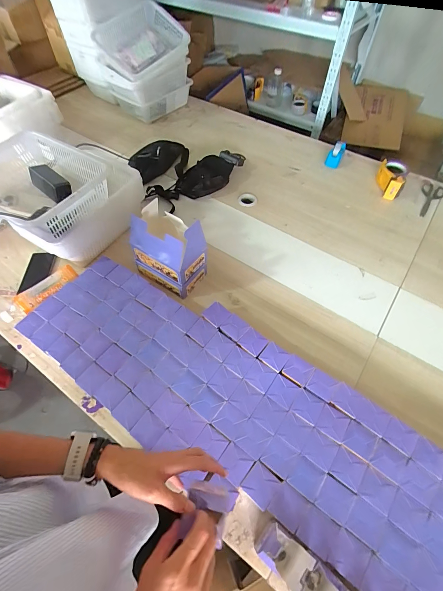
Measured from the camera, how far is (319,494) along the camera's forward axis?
548mm

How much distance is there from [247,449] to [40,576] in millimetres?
401

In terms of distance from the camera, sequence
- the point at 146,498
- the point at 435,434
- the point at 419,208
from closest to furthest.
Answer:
the point at 146,498 < the point at 435,434 < the point at 419,208

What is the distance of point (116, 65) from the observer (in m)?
1.171

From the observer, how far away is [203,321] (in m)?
0.756

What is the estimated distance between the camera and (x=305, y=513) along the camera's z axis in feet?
1.766

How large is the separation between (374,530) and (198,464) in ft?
1.241

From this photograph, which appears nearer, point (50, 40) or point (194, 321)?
point (194, 321)

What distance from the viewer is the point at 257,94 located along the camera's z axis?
201.6 centimetres

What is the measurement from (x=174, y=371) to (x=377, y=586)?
523 millimetres

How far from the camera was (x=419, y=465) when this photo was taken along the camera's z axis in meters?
0.578

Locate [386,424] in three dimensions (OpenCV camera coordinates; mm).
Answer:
(353, 277, 617)

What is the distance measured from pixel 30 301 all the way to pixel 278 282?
719mm

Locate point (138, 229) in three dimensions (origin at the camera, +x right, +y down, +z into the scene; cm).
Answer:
(-22.3, -17.5, 76.9)

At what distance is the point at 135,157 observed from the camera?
120.4 centimetres

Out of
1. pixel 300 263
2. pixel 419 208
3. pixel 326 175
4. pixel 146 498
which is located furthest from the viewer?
pixel 326 175

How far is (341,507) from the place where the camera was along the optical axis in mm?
540

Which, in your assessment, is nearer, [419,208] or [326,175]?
[419,208]

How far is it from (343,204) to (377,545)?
1.013 meters

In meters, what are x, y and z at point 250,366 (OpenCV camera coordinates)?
(0.070, 0.170, 0.685)

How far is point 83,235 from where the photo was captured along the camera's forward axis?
826 millimetres

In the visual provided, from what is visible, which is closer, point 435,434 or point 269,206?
point 435,434

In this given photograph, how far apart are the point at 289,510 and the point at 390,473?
217 millimetres
